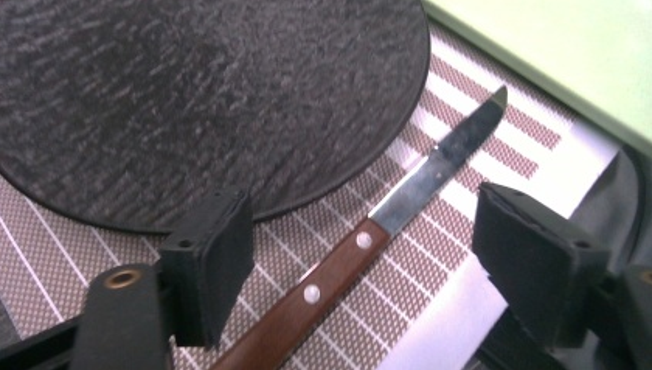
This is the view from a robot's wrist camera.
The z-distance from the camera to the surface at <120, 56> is 16.7 centimeters.
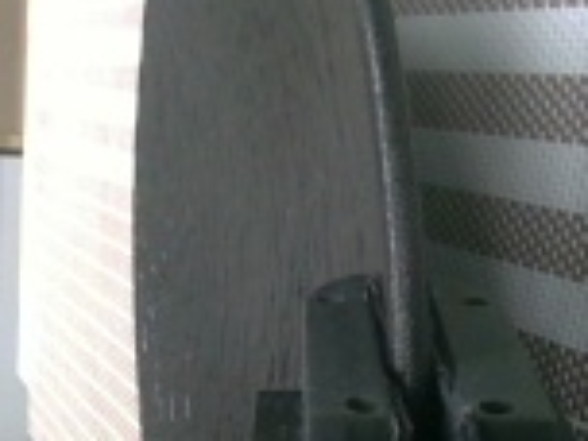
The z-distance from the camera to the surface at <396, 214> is 8.5 centimeters.
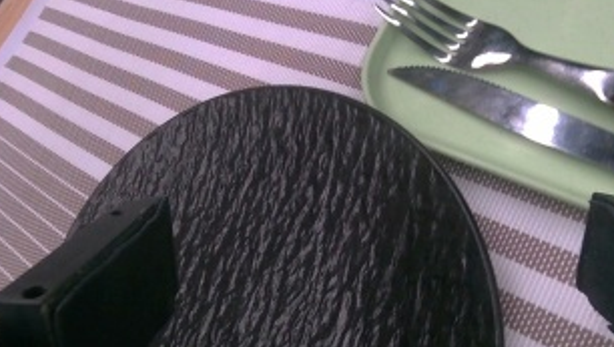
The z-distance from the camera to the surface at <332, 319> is 16.5 centimeters.
